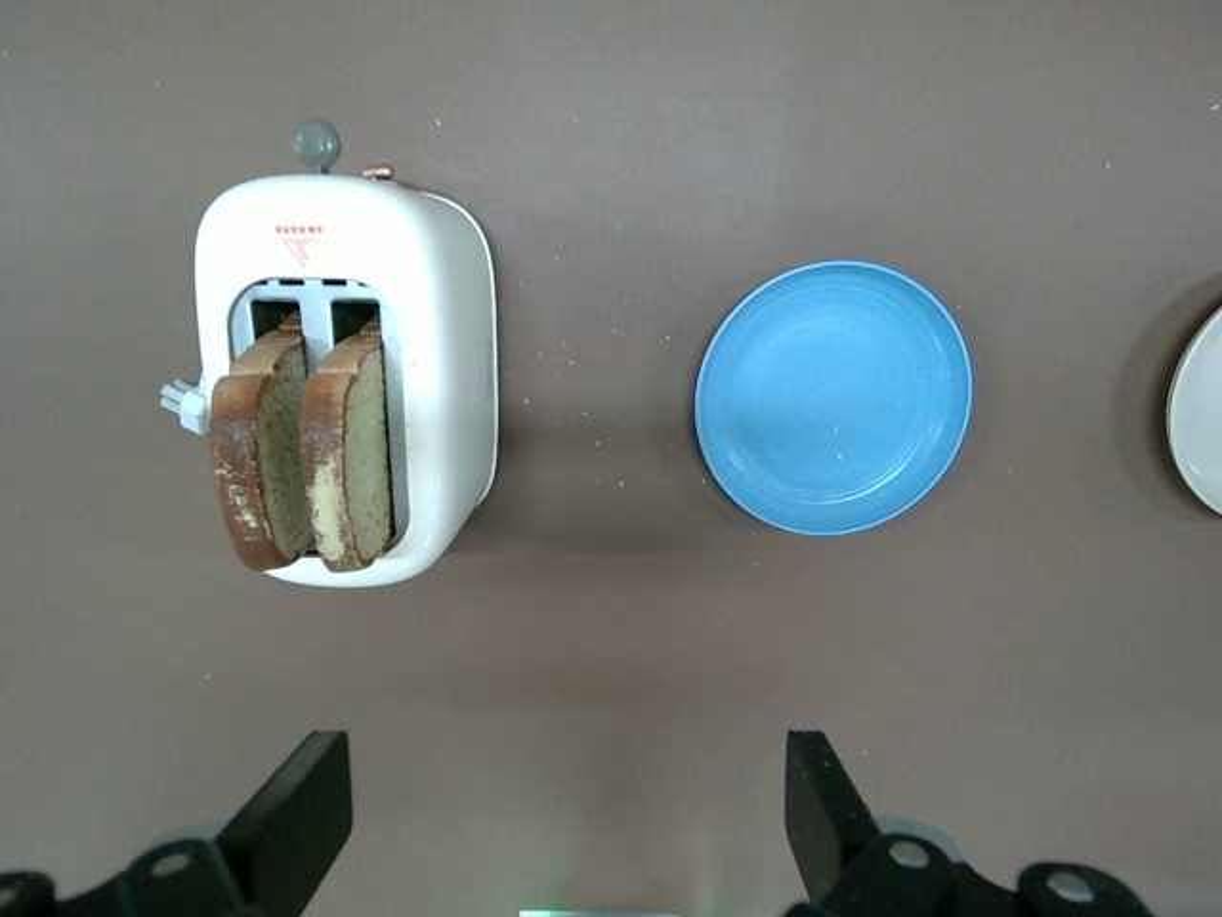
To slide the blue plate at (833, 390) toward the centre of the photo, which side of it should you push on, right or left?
right
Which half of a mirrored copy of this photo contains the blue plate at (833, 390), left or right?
left
